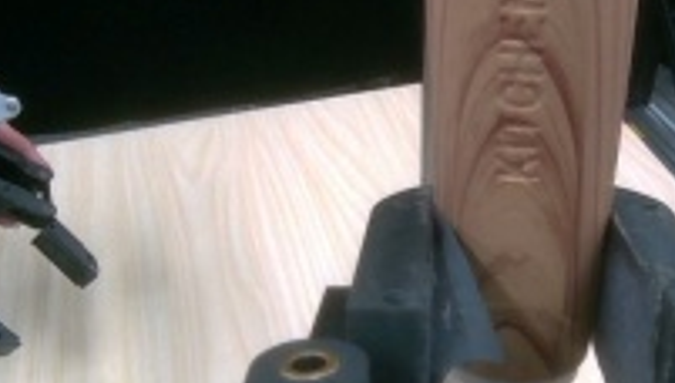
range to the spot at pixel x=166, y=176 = 586 mm
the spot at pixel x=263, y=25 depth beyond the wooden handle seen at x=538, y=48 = 888 mm
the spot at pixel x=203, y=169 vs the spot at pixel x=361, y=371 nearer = The spot at pixel x=361, y=371
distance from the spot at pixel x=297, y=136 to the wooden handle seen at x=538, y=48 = 534 mm
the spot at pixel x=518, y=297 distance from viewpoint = 90 mm
